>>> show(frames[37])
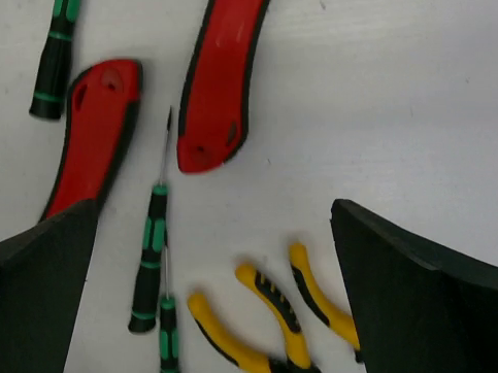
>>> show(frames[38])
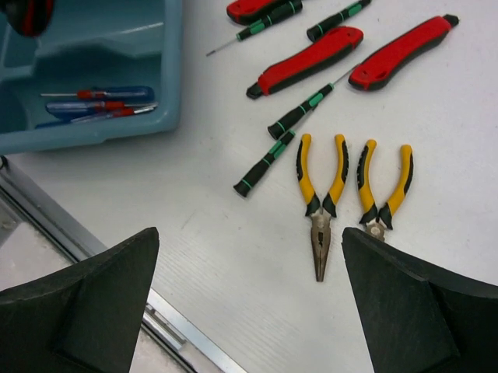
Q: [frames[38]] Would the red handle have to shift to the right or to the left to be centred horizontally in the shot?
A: left
